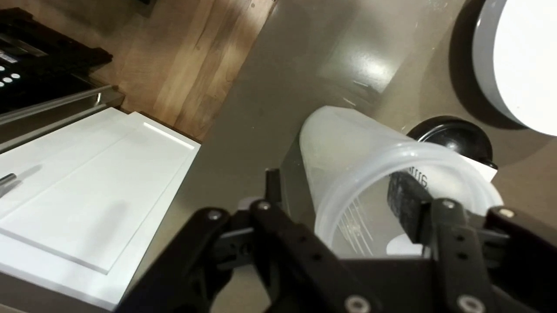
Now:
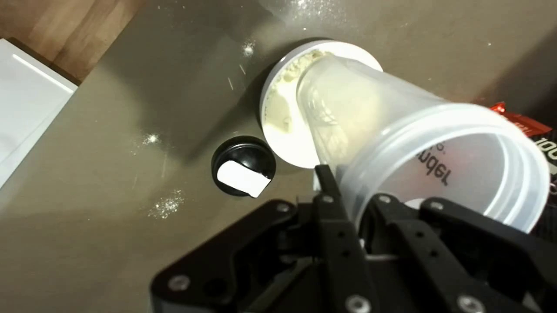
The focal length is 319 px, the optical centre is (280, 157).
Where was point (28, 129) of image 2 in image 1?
[163, 184]
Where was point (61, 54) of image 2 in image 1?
[180, 117]
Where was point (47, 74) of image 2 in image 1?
[171, 136]
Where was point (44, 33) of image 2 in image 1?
[165, 102]
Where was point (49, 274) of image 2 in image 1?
out of view
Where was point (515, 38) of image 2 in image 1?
out of view
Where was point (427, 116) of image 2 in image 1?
moved
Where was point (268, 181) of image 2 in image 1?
[495, 172]
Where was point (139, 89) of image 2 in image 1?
[299, 74]
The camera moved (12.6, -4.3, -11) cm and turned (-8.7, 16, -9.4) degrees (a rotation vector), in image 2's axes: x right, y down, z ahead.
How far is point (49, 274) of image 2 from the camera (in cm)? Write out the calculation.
In image 1: out of view, so can't triangulate
Depth ~ 49.4 cm
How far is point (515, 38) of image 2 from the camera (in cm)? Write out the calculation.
In image 1: out of view, so can't triangulate
Depth ~ 48.8 cm
